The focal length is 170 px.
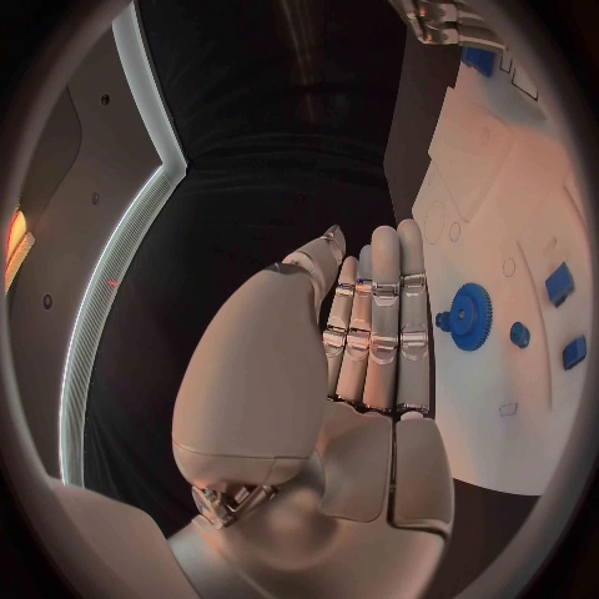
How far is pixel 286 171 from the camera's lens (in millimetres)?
849

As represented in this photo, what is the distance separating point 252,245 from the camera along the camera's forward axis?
0.724 metres

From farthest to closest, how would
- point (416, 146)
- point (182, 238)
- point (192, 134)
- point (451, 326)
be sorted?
1. point (192, 134)
2. point (182, 238)
3. point (416, 146)
4. point (451, 326)

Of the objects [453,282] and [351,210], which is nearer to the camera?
[453,282]

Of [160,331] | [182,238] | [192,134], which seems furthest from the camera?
[192,134]

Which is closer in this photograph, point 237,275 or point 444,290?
point 444,290

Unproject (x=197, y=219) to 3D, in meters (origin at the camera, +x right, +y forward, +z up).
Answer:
(-0.634, 0.871, 0.395)

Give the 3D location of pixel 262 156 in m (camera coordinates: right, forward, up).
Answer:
(-0.250, 0.919, 0.736)

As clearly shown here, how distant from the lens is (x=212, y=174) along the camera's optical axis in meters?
1.014

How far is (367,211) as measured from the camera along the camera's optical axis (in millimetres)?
701

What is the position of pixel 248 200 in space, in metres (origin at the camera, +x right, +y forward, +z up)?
(-0.284, 0.826, 0.430)

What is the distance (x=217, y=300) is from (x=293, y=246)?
37.3 centimetres

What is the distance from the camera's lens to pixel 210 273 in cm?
71.6

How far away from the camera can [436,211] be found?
0.212 metres

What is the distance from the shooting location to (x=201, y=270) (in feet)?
2.410

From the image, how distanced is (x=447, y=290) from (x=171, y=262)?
3.760 feet

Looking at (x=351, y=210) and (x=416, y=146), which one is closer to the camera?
(x=416, y=146)

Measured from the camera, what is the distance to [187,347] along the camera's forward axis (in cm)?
62.5

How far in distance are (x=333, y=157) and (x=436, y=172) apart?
768mm

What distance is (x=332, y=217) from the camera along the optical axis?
2.335ft

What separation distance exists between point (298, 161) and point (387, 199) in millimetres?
514

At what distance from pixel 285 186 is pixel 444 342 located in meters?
0.871

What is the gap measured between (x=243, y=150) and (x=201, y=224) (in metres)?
0.538
